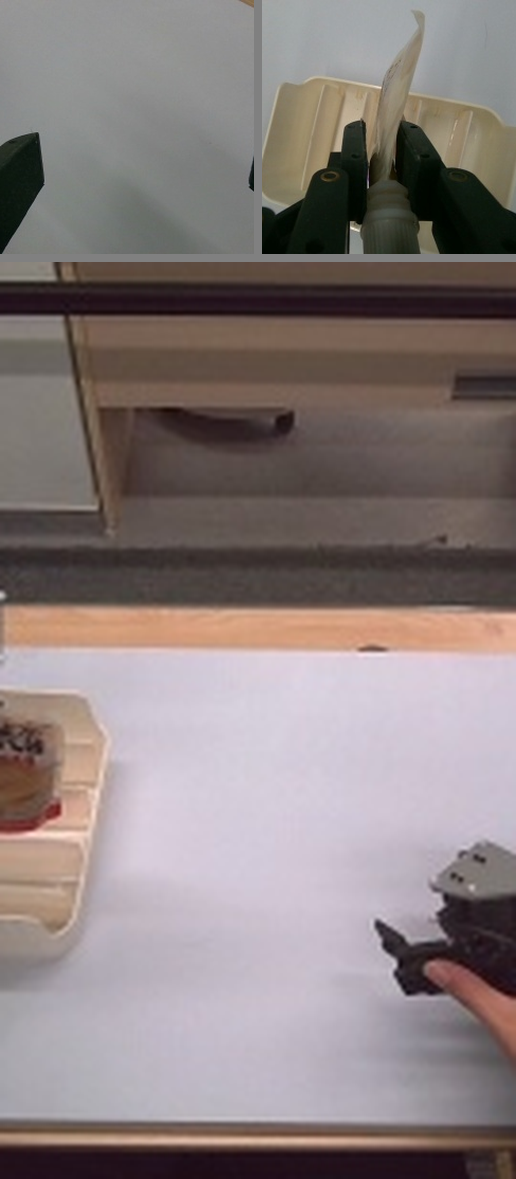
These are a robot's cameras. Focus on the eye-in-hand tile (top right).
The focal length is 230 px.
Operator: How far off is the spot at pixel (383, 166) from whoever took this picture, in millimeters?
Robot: 95
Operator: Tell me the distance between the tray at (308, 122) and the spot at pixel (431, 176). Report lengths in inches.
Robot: 9.2
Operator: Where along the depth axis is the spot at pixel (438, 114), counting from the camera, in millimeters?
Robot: 296
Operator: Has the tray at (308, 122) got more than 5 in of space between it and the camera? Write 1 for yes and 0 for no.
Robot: 1
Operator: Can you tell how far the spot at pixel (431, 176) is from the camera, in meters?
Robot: 0.080
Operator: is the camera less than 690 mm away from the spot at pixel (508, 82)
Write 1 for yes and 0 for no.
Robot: 1
